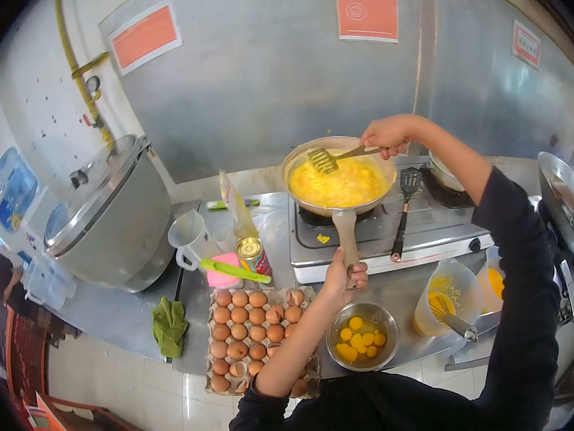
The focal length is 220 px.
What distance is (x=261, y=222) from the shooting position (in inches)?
31.46

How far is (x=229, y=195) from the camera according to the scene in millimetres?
598

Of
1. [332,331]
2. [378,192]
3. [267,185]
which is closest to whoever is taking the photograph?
[332,331]

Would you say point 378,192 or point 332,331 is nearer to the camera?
point 332,331

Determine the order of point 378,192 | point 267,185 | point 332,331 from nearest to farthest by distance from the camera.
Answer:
point 332,331
point 378,192
point 267,185

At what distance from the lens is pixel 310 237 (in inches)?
22.46

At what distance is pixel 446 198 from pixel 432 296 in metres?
0.32

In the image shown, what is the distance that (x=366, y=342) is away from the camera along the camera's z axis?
1.484 ft

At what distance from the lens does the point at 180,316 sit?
0.56 meters

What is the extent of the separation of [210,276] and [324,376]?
1.395 ft

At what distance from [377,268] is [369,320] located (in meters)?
0.15

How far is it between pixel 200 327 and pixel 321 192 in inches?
20.63

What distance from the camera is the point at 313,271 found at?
0.55m

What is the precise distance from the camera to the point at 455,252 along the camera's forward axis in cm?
52.3

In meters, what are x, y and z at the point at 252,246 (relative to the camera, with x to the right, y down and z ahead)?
(-0.088, 0.079, 0.547)

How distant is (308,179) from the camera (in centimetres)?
62.1

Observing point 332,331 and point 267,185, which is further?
point 267,185

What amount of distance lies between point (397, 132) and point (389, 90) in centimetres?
64.3

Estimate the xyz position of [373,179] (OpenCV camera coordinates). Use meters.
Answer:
(0.248, -0.106, 0.593)

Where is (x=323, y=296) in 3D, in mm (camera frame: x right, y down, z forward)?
(57, 127, 326)

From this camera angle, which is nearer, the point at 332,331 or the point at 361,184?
the point at 332,331

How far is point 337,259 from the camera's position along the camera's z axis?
0.37m

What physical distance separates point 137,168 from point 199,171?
0.52 meters
